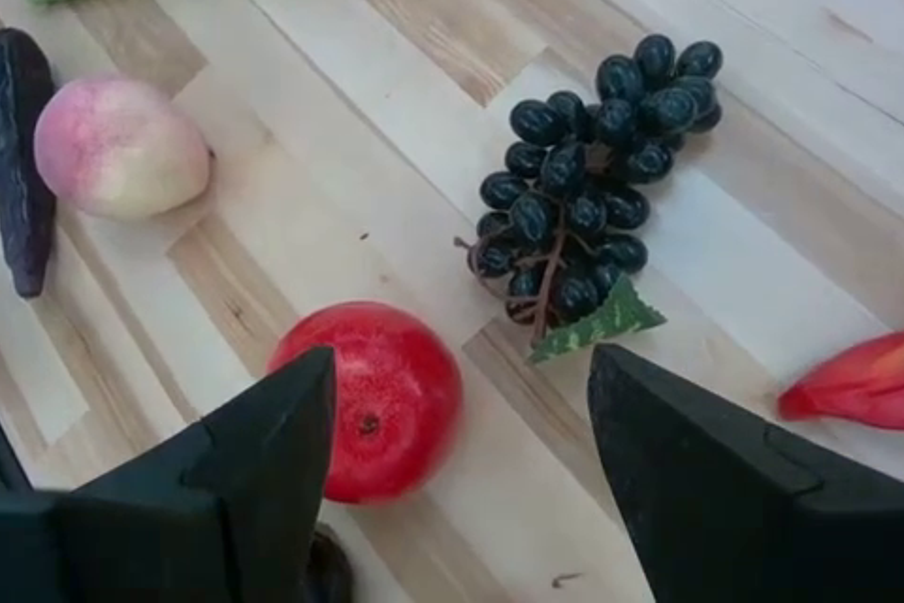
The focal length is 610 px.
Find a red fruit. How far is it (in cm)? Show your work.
Pixel: (394, 364)
Opposite edges: (335, 305), (415, 486)
Size in the image = √((415 − 335)² + (486 − 305)²) = 198 px
True size ≈ 7.5 cm
Depth = focal length × true size ÷ size in the image = 610 × 7.5 ÷ 198 = 23.1 cm
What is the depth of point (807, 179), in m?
0.254
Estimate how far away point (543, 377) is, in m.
0.270
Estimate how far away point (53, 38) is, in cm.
40.4
